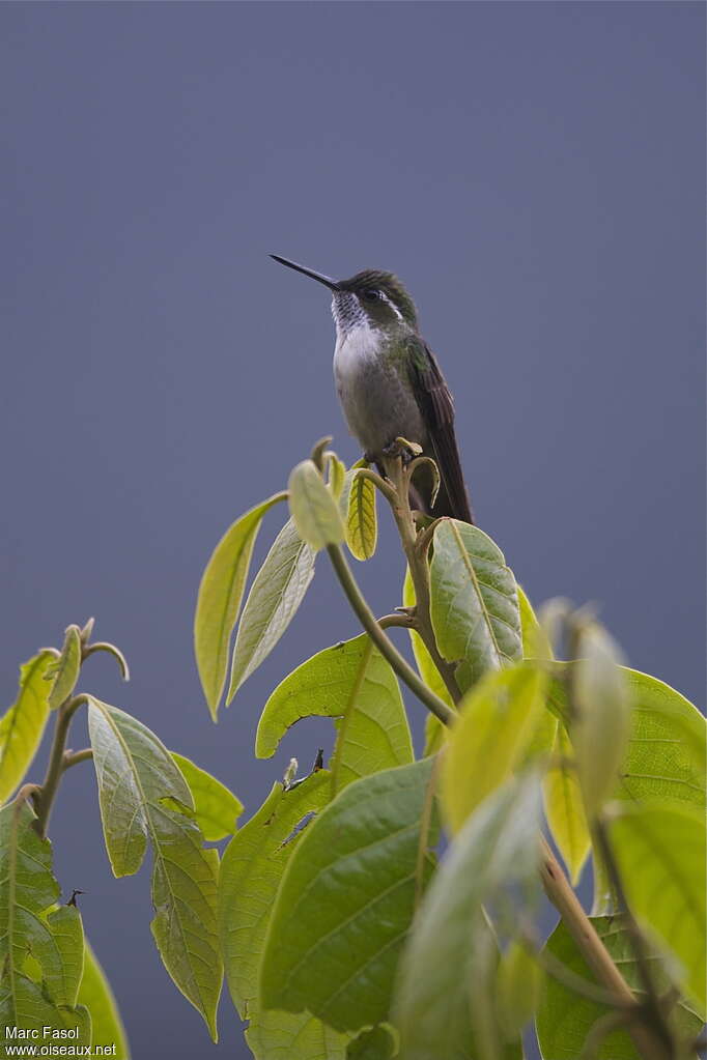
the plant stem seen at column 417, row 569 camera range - 55.3 cm
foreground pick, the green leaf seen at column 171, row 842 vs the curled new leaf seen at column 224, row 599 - the curled new leaf
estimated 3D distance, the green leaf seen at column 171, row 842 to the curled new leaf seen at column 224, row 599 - 12.9 cm
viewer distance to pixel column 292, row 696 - 58.2 cm
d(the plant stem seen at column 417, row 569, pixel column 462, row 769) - 14.4 cm
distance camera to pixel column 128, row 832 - 57.5 cm
